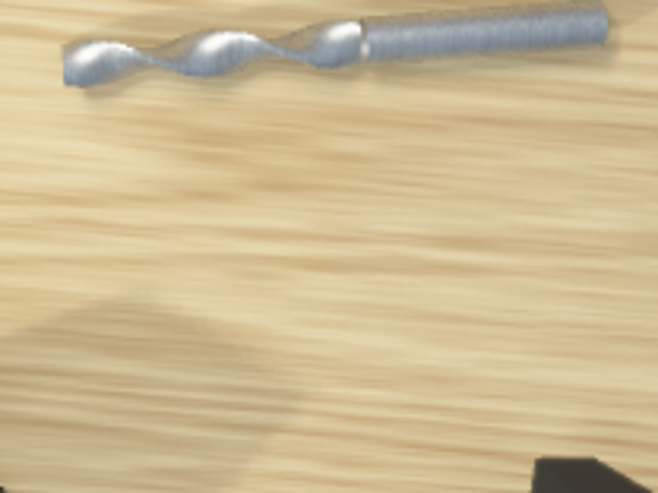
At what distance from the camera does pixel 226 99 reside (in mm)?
202

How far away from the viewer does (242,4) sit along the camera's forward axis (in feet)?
0.643

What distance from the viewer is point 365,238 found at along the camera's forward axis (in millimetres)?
218

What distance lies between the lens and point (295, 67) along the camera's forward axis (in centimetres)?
20.2

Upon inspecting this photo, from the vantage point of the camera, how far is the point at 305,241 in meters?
0.216
